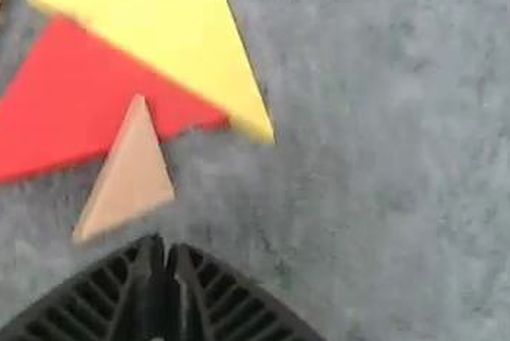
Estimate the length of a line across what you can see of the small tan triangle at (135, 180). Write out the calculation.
Real size ≈ 2.5 cm
Opposite edges: (102, 165), (173, 197)
Size in the image = sqrt((173 - 102)^2 + (197 - 165)^2) = 78 px
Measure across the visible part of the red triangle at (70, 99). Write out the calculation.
Real size ≈ 4.8 cm
Opposite edges: (49, 22), (87, 159)
Size in the image = sqrt((87 - 49)^2 + (159 - 22)^2) = 142 px
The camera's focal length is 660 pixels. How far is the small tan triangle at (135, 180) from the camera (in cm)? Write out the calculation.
Depth = focal length * real size / size in the image = 660 * 2.5 / 78 = 21.2 cm
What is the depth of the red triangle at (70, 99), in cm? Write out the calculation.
Depth = focal length * real size / size in the image = 660 * 4.8 / 142 = 22.3 cm
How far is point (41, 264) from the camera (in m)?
0.201
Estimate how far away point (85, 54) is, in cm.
21.8
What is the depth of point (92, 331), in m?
0.105
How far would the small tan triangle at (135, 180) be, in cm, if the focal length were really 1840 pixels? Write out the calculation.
Depth = focal length * real size / size in the image = 1840 * 2.5 / 78 = 59.0 cm
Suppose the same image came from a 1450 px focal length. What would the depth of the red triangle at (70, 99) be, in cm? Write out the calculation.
Depth = focal length * real size / size in the image = 1450 * 4.8 / 142 = 49.0 cm
